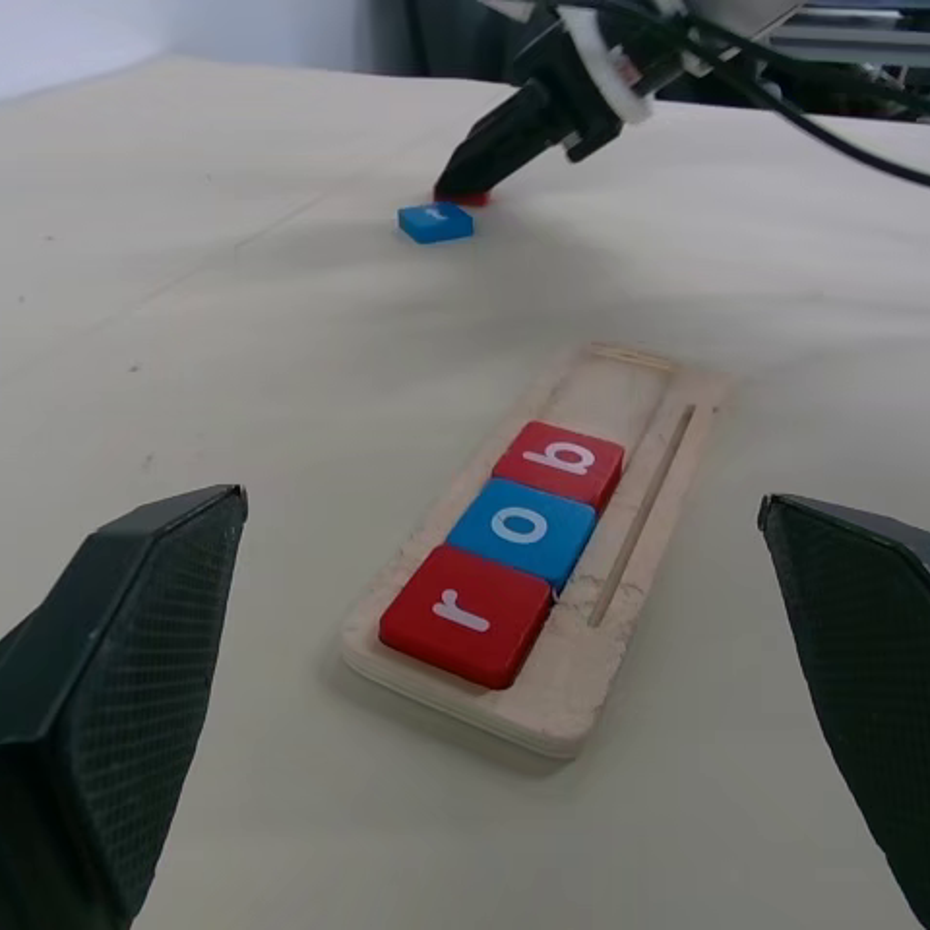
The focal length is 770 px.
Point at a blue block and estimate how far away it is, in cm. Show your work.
Location: (522, 527)
Opposite edges: (470, 504), (579, 550)
Size in the image = √((579 − 470)² + (550 − 504)²) = 118 px
Real size ≈ 3.3 cm
Distance = focal length × real size / size in the image = 770 × 3.3 / 118 = 21.5 cm
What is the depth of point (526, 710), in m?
0.166
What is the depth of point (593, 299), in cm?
34.7
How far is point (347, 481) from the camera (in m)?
0.245
